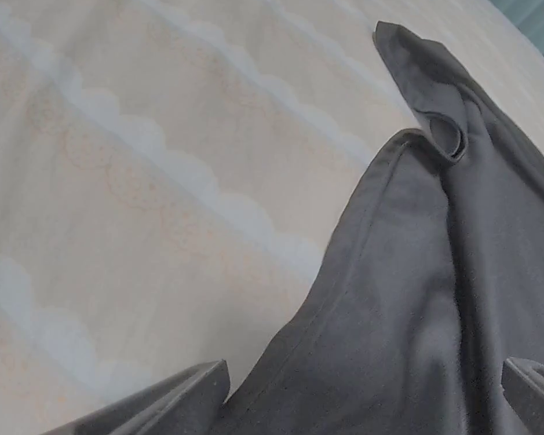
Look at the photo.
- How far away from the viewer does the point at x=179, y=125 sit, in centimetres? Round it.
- 14 cm.
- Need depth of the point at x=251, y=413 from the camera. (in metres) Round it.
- 0.09 m.
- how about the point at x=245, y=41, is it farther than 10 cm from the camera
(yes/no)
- Yes.
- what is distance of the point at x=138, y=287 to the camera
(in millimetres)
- 104 mm.
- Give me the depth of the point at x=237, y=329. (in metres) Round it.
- 0.11 m.
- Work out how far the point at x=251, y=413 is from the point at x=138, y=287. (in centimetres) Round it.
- 6 cm.
